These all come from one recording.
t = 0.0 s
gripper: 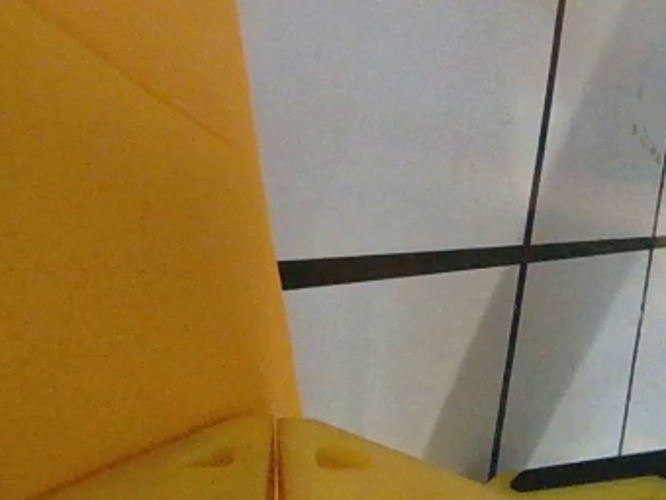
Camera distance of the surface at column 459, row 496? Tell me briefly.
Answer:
Roughly 3.0 inches.
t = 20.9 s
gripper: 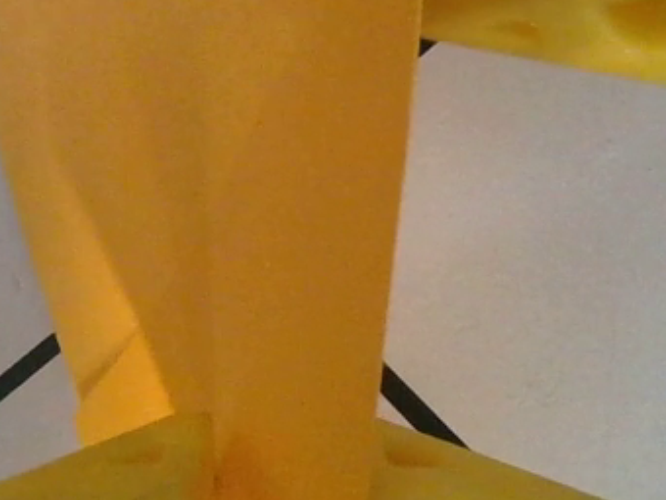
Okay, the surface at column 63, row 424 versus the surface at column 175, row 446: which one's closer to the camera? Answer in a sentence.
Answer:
The surface at column 175, row 446 is closest.
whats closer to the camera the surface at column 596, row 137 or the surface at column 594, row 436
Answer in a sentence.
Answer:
Pretty sure it's the surface at column 594, row 436.
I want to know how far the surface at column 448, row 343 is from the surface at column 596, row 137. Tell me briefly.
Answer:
Around 1.9 inches.
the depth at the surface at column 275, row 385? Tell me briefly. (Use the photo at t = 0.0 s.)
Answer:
Maybe 3.9 inches.
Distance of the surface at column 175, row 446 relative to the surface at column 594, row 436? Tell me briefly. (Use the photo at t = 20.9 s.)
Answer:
About 2.7 inches apart.
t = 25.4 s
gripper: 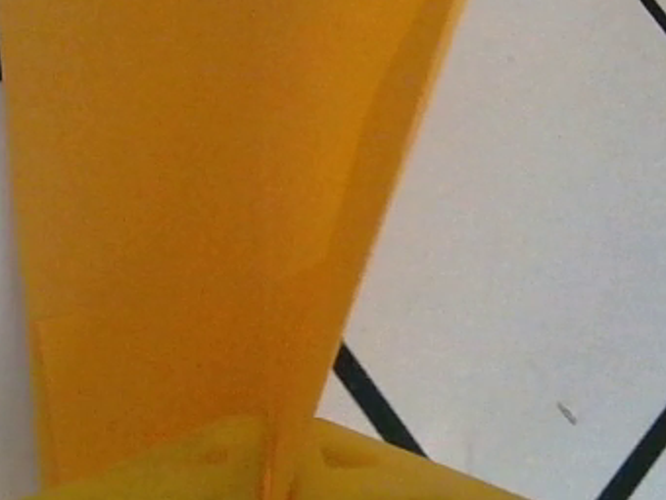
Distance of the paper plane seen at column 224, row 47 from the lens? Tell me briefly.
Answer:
About 4.2 inches from the camera.
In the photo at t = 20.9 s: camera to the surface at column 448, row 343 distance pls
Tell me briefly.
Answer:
Approximately 5.1 inches.
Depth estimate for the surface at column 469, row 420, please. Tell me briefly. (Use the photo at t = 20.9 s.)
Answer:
Looks like 4.9 inches.
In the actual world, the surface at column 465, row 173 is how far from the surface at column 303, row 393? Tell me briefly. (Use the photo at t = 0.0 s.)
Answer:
About 2.0 inches.
